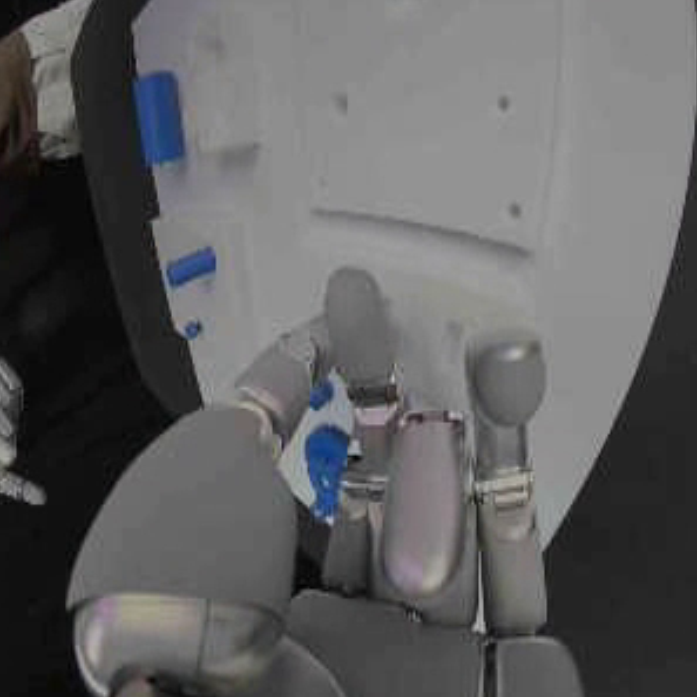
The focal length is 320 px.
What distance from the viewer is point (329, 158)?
0.144 meters

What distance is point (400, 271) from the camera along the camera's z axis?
140 millimetres

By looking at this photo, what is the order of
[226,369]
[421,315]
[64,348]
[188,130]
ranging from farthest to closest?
[64,348] > [226,369] > [188,130] > [421,315]

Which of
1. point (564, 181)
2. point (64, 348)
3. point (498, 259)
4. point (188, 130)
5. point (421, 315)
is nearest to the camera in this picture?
point (564, 181)

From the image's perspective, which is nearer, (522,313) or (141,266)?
(522,313)

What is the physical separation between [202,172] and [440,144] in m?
0.185

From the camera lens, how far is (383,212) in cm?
13.6

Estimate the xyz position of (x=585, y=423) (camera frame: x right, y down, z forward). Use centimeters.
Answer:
(10.1, 2.1, 11.4)

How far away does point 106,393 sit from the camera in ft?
3.559

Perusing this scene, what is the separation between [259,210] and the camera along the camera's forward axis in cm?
19.5

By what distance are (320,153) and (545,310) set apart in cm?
11.2

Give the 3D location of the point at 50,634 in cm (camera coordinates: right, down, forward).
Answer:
(-69.1, 50.8, 40.3)

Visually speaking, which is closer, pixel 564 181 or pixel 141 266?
pixel 564 181

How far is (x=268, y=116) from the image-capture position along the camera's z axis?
0.164 meters

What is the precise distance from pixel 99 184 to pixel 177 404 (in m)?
0.333

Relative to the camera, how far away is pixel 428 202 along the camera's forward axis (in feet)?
0.402

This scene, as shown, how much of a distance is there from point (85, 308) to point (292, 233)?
117.0 cm

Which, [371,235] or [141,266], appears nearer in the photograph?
[371,235]

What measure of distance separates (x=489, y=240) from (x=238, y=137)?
13.7cm

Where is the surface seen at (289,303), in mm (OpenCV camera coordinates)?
(-38, -24, 207)

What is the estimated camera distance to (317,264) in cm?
17.9

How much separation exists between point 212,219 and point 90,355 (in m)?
1.193

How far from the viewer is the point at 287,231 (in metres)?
0.186
